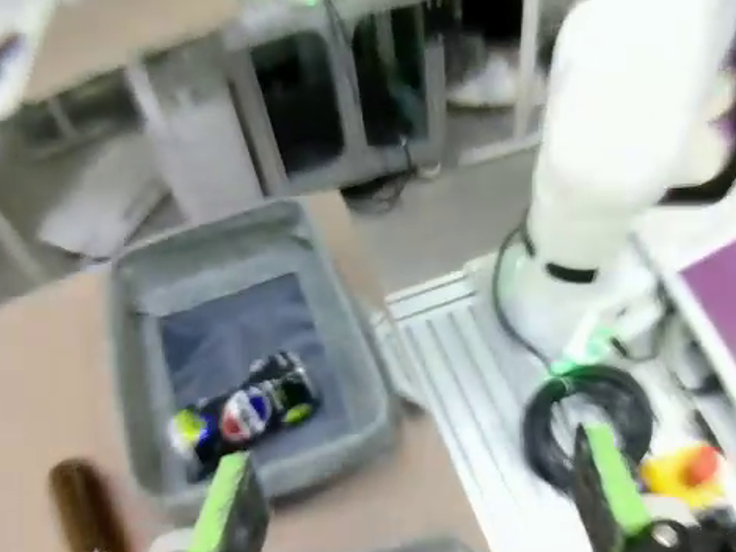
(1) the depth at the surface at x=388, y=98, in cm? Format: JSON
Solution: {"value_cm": 186.2}
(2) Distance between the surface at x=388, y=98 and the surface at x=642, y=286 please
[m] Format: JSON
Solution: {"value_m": 1.387}
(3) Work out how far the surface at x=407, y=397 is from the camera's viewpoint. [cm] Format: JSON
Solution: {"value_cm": 52.2}
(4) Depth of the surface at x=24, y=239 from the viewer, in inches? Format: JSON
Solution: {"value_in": 78.3}
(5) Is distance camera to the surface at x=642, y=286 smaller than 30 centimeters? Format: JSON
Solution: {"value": false}
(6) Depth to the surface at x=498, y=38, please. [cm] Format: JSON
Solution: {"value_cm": 214.1}
